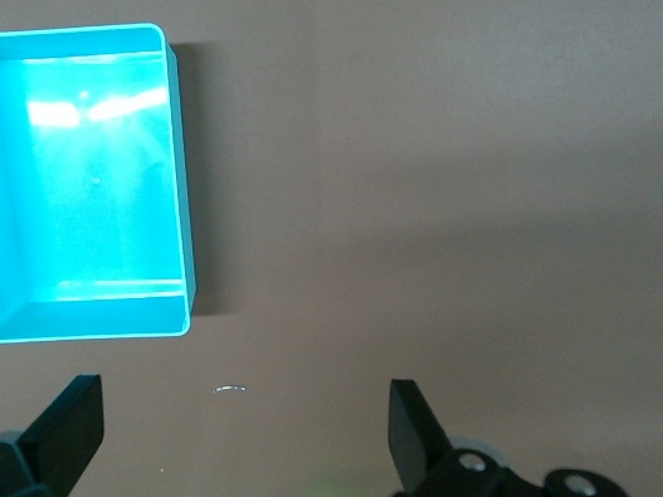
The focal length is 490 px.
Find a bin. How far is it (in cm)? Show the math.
Position in the image: (47, 35)
Edges: (45, 31), (72, 339)
Span in pixels = √((72 - 45)² + (339 - 31)²) = 309 px
Actual span ≈ 32.3 cm
Depth = focal length · actual span / span in pixels = 490 · 32.3 / 309 = 51.2 cm
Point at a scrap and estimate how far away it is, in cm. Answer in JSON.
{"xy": [230, 389], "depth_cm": 65.3}
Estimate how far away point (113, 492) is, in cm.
68.5
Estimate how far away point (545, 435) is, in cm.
66.9
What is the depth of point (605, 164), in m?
0.594
